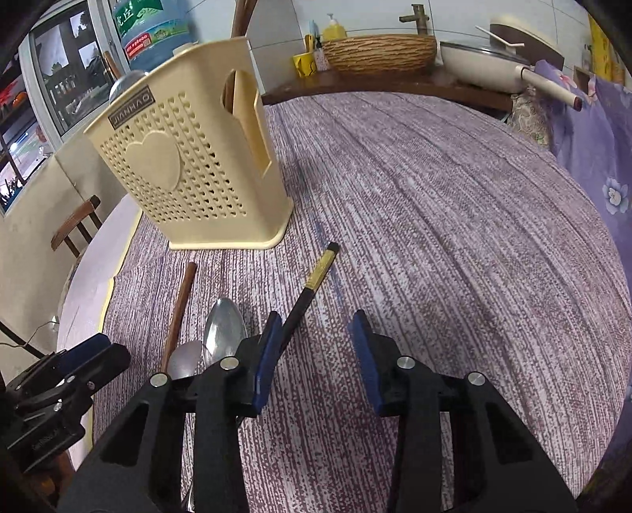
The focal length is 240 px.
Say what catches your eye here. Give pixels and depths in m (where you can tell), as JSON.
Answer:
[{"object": "pot", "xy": [478, 63]}, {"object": "wicker basket", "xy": [379, 51], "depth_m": 0.471}, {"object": "gold band", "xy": [316, 276]}, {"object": "brown chopstick", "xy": [180, 311], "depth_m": 0.167}, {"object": "purple woven cloth", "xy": [434, 217], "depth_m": 0.178}]

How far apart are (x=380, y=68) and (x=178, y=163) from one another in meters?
0.670

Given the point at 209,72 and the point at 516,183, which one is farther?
the point at 516,183

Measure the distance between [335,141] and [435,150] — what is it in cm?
12.7

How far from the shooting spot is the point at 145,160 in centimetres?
13.2

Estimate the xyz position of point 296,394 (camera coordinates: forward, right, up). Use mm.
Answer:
(118, -11, -77)

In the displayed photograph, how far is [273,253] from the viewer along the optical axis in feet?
0.619

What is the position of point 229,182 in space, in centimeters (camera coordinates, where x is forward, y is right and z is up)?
(14.8, -5.7, 4.8)

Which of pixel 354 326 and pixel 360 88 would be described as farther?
pixel 360 88

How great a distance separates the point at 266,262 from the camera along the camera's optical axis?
185 mm

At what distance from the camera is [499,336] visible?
4.28 inches

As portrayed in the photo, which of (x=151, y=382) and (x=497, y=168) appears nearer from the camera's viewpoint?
(x=151, y=382)

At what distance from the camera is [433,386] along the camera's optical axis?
63mm

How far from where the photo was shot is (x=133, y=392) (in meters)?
0.127

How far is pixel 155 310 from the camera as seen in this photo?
0.176m

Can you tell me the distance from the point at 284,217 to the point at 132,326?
0.176m

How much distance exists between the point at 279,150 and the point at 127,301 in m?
0.269

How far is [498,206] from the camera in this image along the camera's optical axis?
0.170 metres
